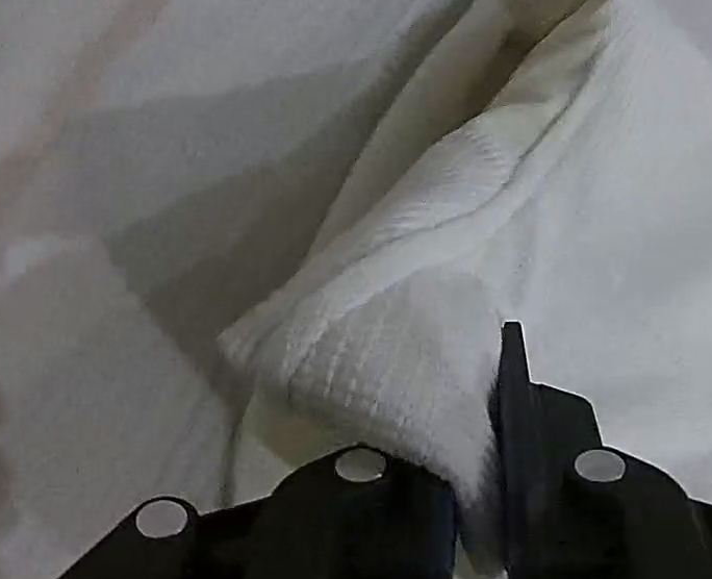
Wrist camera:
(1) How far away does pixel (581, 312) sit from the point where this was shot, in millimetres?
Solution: I'd estimate 233 millimetres.
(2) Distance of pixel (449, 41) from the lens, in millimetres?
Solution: I'd estimate 232 millimetres.
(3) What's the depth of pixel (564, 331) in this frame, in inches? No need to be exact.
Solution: I'd say 9 inches.
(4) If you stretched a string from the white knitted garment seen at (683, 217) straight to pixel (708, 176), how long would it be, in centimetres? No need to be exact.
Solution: ~3 centimetres
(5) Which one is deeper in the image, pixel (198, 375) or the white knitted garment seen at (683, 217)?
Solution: Probably the white knitted garment seen at (683, 217).
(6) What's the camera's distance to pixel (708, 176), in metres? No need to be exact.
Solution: It's roughly 0.27 metres from the lens.
